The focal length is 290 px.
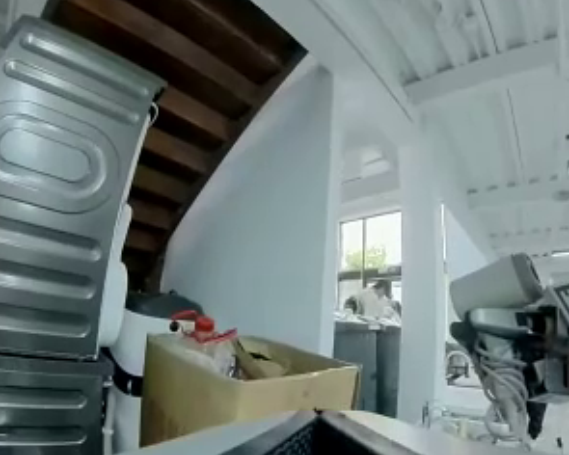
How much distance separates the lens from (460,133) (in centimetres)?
227.0

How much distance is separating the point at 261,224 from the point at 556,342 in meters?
1.482

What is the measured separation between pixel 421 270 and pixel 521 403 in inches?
64.02

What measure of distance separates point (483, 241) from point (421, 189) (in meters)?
3.280

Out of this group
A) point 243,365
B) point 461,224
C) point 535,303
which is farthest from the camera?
point 461,224

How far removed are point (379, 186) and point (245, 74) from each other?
2287 mm

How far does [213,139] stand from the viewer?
1884 millimetres

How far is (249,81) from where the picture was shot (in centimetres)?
174.6

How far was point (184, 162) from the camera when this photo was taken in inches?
74.81

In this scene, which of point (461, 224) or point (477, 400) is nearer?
point (477, 400)

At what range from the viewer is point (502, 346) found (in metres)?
0.280

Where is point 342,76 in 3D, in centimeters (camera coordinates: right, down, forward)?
(32.3, -89.6, 161.4)

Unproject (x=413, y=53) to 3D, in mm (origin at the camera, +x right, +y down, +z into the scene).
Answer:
(790, -1137, 1633)

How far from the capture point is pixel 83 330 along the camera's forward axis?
623 millimetres

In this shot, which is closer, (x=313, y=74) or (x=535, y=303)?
(x=535, y=303)

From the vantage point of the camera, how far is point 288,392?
689 millimetres

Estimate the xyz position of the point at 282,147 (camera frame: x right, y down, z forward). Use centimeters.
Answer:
(-1.5, -47.7, 172.3)

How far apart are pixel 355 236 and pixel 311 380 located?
3.746 meters

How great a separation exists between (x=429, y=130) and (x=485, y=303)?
2164 mm

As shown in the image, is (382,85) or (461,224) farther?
(461,224)

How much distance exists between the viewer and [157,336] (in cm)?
94.9

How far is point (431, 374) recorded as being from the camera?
4.865 feet

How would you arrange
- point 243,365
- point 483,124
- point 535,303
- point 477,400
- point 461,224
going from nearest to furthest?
1. point 535,303
2. point 243,365
3. point 477,400
4. point 483,124
5. point 461,224
